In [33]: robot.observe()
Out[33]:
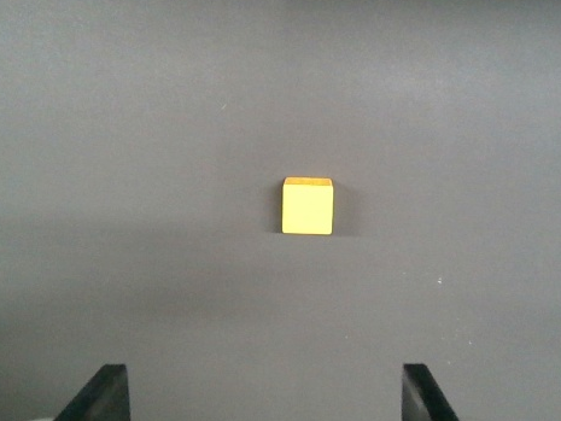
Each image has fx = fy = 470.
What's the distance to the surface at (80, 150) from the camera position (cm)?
51.6 cm
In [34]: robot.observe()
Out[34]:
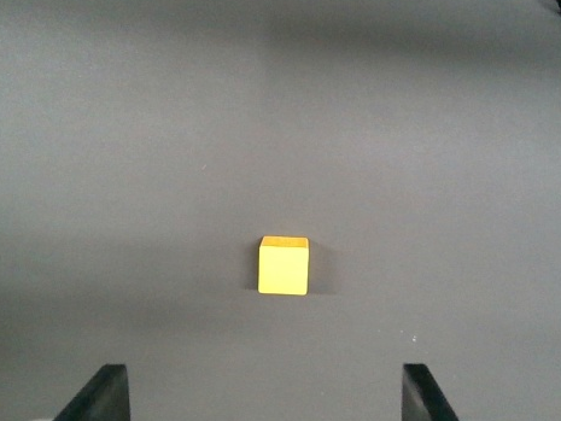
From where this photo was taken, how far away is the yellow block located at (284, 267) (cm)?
47.8 cm
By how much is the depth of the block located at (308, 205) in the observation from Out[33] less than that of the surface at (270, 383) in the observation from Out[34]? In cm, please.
8.0 cm
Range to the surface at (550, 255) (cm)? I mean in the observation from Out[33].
52.0 cm
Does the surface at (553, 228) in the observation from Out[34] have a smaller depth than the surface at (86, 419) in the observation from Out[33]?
no
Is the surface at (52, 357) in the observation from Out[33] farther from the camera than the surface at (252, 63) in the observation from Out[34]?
yes
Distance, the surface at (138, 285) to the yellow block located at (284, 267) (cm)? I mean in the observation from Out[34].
17.8 cm
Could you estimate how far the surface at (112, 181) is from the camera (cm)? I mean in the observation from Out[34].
51.8 cm
